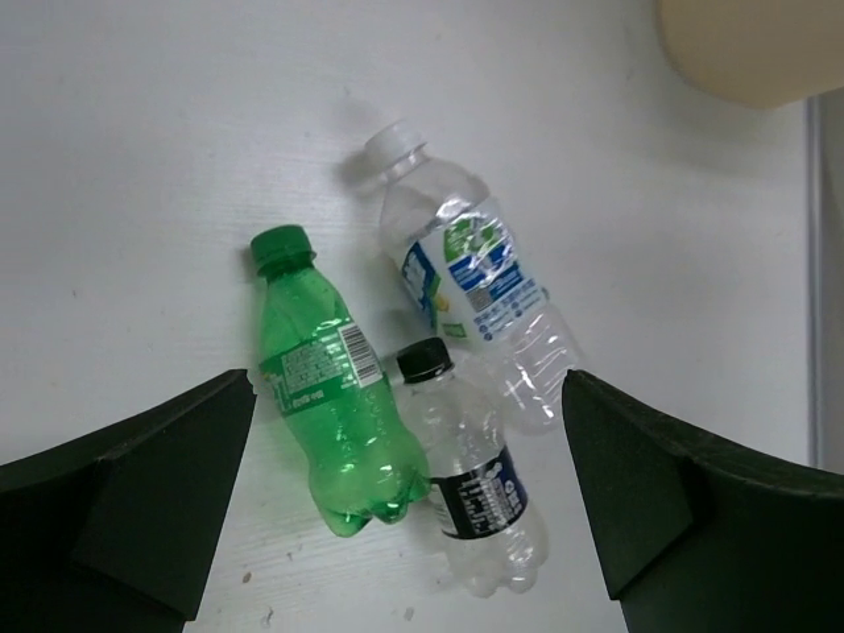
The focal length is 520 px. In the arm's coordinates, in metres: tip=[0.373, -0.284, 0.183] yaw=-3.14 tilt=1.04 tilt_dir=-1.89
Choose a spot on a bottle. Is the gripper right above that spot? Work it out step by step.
Bottle: pixel (321, 365)
Where the gripper would land: (307, 372)
Error right in the image: about 0.006 m
Error up in the image: about 0.003 m
Image right, in the arm's axes = (cos(yaw), sin(yaw)) = (cos(-3.14), sin(-3.14)) = (-1.000, -0.002)
Image up, in the arm's axes = (-sin(yaw), cos(yaw)) = (0.002, -1.000)
Move = error right * image right + error up * image up = 0.006 * (-1.000, -0.002) + 0.003 * (0.002, -1.000) = (-0.006, -0.003) m
Goal = tip + move = (0.373, -0.284) + (-0.006, -0.003) = (0.367, -0.287) m
Length of the move = sqrt((-0.006)^2 + (-0.003)^2) = 0.007 m
Lined up (within 0.02 m)? 0.007 < 0.02, so yes
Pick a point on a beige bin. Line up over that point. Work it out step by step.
Beige bin: pixel (760, 53)
Where the gripper would land: (307, 372)
Error right in the image: about 0.344 m
Error up in the image: about 0.241 m
Image right, in the arm's axes = (cos(yaw), sin(yaw)) = (cos(-3.14), sin(-3.14)) = (-1.000, -0.002)
Image up, in the arm's axes = (-sin(yaw), cos(yaw)) = (0.002, -1.000)
Move = error right * image right + error up * image up = 0.344 * (-1.000, -0.002) + 0.241 * (0.002, -1.000) = (-0.344, -0.242) m
Goal = tip + move = (0.373, -0.284) + (-0.344, -0.242) = (0.029, -0.526) m
Length of the move = sqrt((-0.344)^2 + (-0.242)^2) = 0.421 m
Already lined up (within 0.02 m)? 0.421 >= 0.02, so no
